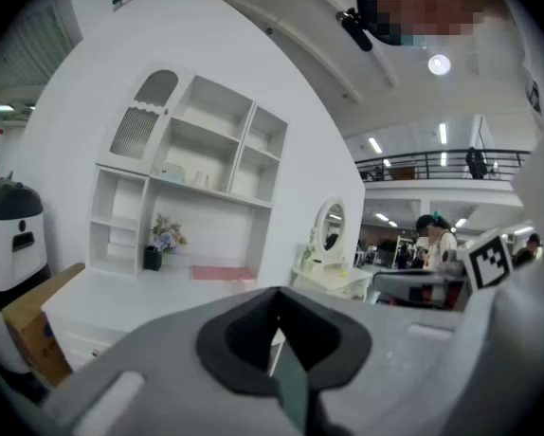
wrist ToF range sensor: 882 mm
Operator: Estimate the distance from the camera to the point near (161, 243).
Robot: 908 millimeters
Operator: Estimate the distance that separates point (324, 191) and the point near (161, 243).
Robot: 2074 millimeters
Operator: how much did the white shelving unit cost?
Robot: Can't tell from the photo.
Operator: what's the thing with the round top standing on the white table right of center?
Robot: It's a white vanity mirror with an oval frame.
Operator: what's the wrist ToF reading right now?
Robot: 882 mm
Operator: In this photo, does point (210, 195) lie less than 500 millimeters from the point the shot was taken from? Reply YES or NO.
Robot: NO
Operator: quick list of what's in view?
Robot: A white desk with shelves, flowers in a dark pot, a vanity mirror, a cardboard box, a black-and-white marker, a few people and a railing up above.
